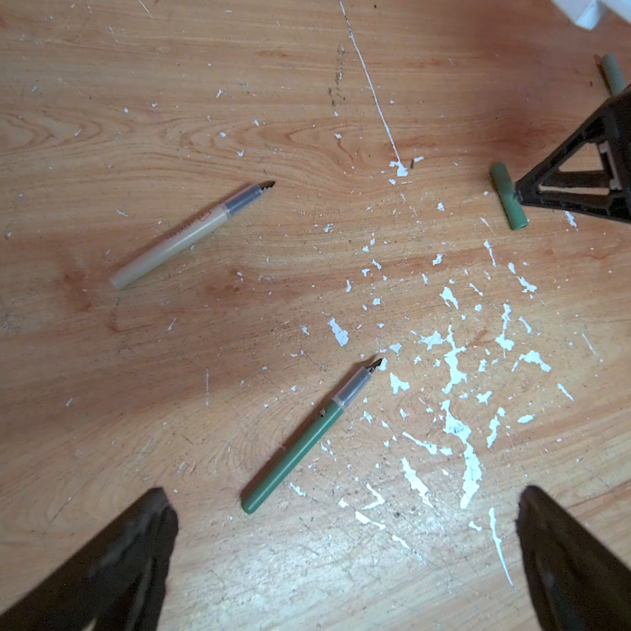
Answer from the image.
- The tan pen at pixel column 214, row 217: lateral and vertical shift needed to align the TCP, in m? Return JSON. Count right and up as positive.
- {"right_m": -0.082, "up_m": 0.031}
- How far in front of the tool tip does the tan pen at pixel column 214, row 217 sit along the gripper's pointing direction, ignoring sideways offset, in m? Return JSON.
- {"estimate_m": 0.171}
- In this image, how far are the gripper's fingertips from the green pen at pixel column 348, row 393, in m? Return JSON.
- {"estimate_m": 0.143}
